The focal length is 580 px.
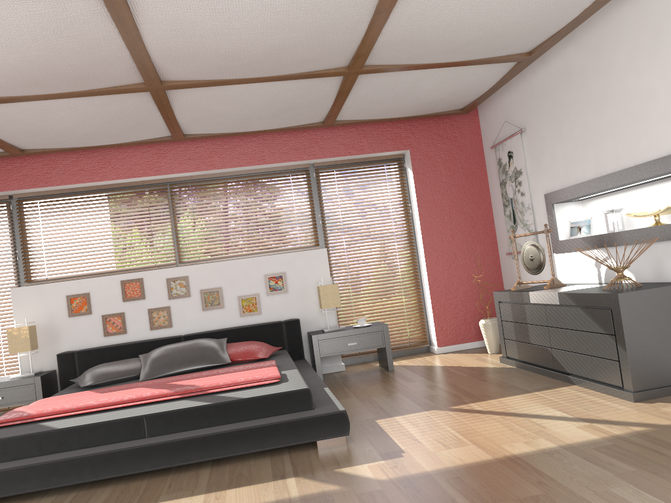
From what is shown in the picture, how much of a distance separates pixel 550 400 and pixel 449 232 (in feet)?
8.86

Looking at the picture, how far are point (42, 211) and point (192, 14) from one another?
3481mm

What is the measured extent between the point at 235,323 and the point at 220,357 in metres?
0.83

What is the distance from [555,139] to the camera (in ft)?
15.5

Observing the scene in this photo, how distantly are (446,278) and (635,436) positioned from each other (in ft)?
10.9

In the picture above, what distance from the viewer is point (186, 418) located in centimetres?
318

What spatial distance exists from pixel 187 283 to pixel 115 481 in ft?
8.43

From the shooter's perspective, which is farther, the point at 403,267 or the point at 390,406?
the point at 403,267

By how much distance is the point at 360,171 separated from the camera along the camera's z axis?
19.9 feet

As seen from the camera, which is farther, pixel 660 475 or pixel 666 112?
pixel 666 112

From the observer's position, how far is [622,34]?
3.78 meters

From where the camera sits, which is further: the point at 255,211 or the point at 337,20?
the point at 255,211

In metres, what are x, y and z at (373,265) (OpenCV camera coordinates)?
(0.40, 0.15, 6.01)

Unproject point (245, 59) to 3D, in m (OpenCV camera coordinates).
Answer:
(-0.56, -1.19, 3.62)

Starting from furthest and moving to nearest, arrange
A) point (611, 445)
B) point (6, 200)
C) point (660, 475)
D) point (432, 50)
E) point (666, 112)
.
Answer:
point (6, 200) → point (432, 50) → point (666, 112) → point (611, 445) → point (660, 475)

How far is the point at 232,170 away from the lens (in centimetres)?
581

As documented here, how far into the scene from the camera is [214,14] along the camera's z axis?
3.01 meters

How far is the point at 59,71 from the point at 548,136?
367 centimetres

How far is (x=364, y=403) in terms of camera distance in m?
4.09

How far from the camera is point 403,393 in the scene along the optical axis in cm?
426

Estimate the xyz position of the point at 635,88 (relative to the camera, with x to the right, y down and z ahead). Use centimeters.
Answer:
(193, -105, 373)

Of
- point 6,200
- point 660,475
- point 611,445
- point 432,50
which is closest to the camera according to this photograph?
point 660,475

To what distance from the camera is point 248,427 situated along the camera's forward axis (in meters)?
3.08
